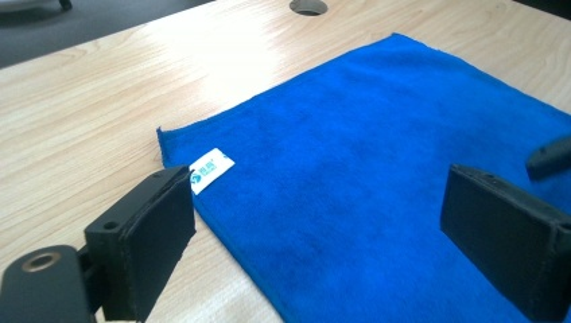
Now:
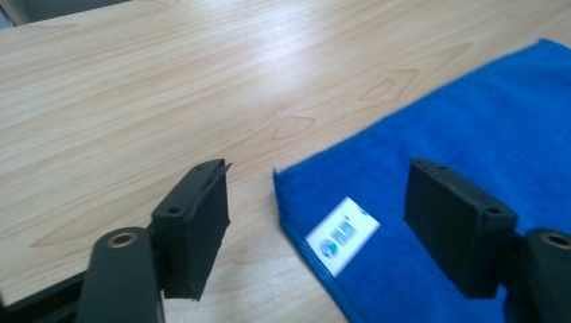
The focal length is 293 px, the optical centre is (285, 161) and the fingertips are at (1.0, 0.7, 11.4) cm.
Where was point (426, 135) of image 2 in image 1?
[287, 107]
